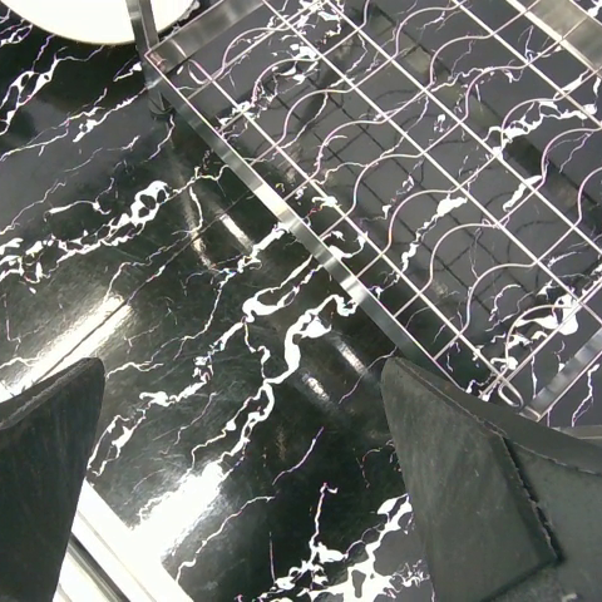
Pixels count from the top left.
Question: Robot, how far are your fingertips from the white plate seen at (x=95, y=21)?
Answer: 0.402 m

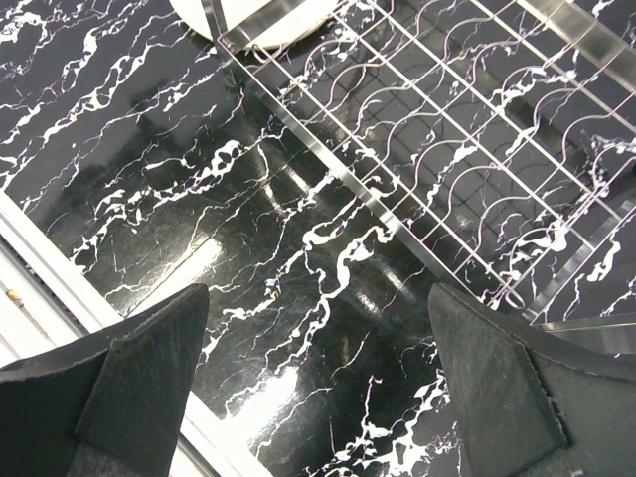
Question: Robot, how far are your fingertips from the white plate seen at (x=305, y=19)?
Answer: 0.402 m

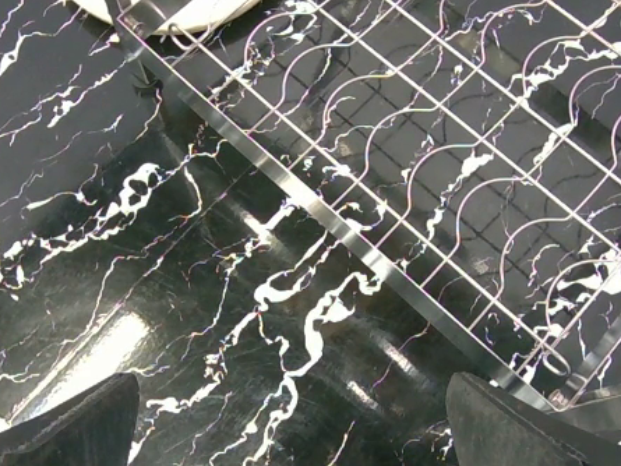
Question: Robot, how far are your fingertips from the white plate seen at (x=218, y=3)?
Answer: 0.396 m

